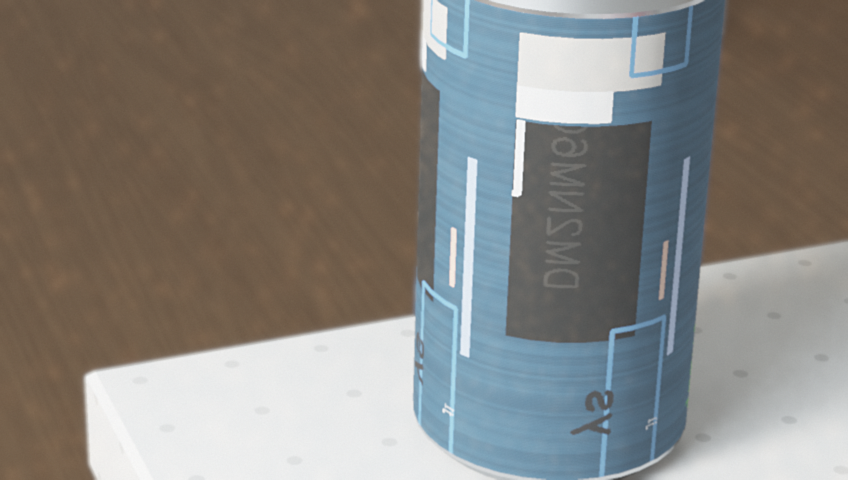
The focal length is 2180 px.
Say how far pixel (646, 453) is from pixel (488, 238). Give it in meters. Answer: About 0.07m.
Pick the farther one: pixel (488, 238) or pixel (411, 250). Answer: Pixel (411, 250).
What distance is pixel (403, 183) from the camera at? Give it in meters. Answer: About 2.45m.
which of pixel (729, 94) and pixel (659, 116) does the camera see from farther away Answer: Pixel (729, 94).
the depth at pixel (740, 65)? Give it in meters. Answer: About 2.79m.
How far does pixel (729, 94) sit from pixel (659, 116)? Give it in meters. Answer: About 2.27m.
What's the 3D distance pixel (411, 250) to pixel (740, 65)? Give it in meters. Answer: About 0.68m.
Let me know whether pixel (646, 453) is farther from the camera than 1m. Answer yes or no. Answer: No.
